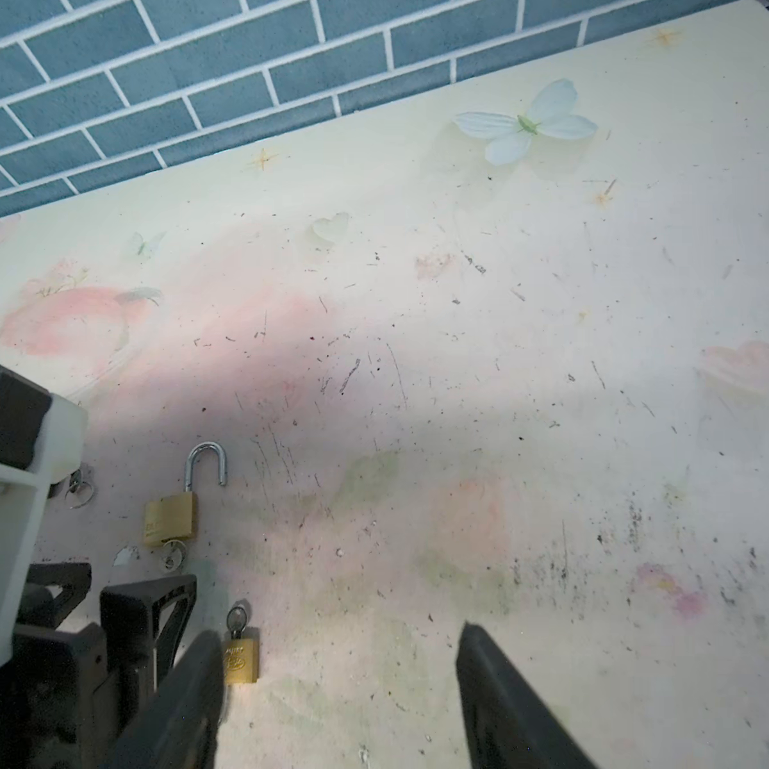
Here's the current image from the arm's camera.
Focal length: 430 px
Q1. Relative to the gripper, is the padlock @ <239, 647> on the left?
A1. yes

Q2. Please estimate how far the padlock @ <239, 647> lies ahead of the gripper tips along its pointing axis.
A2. 3.6 inches

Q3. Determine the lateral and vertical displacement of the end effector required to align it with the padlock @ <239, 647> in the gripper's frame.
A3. left 1.9 inches / down 5.0 inches

